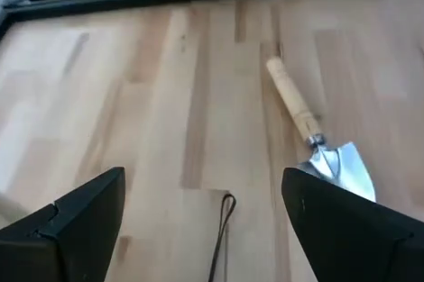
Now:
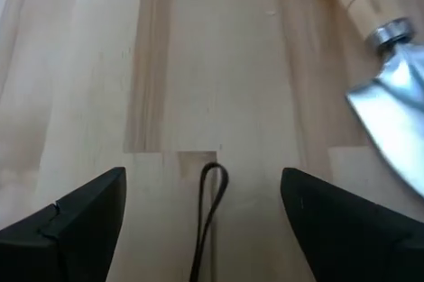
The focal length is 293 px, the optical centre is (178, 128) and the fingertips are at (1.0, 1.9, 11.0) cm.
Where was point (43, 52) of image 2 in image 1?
[131, 129]
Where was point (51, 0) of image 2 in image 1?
[136, 100]
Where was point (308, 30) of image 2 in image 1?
[278, 134]
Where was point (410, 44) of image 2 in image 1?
[323, 146]
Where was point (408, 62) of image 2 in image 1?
[322, 154]
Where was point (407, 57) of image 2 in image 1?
[322, 151]
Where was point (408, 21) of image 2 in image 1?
[322, 135]
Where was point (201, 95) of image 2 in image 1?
[223, 160]
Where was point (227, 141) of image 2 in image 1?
[236, 186]
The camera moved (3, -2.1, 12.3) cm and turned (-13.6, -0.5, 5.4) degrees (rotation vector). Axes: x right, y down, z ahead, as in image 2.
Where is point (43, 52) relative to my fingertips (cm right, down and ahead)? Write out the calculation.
Match in image 1: (131, 129)
Lens distortion: small
With the camera's turn undone = (131, 129) rotated by (13.6, 0.5, -5.4) degrees = (129, 63)
Shift in x = 129 − 43 = 86 px
Pixels from centre = 129 − 178 = -49 px
Depth = (focal length × move right − pixels from centre × move ahead) / shift = (293 × 3 − (-49) × 12.3) / 86 = (879 − (-602.7)) / 86 = 1481.7 / 86 = 17.2 cm
Right of the camera = (x − centre x) × depth / focal length = (43 − 178) × 17.2 / 293 = -7.9 cm
Down from the camera = (y − centre y) × depth / focal length = (52 − 128) × 17.2 / 293 = -4.5 cm
Offset = (right, down, depth) − fingertips = (-7.9, -4.5, 17.2) − (1.0, 1.9, 11.0) = (-8.9, -6.4, 6.2) cm
Between the fingers? no
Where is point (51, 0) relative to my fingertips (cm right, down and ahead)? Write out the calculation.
Match in image 1: (136, 100)
Lens distortion: small
With the camera's turn undone = (136, 100) rotated by (13.6, 0.5, -5.4) degrees = (131, 31)
Shift in x = 131 − 51 = 80 px
Pixels from centre = 131 − 178 = -47 px
Depth = (focal length × move right − pixels from centre × move ahead) / shift = (293 × 3 − (-47) × 12.3) / 80 = (879 − (-578.1)) / 80 = 1457.1 / 80 = 18.2 cm
Right of the camera = (x − centre x) × depth / focal length = (51 − 178) × 18.2 / 293 = -7.9 cm
Down from the camera = (y − centre y) × depth / focal length = (0 − 128) × 18.2 / 293 = -8.0 cm
Offset = (right, down, depth) − fingertips = (-7.9, -8.0, 18.2) − (1.0, 1.9, 11.0) = (-8.9, -9.9, 7.2) cm
Between the fingers? no
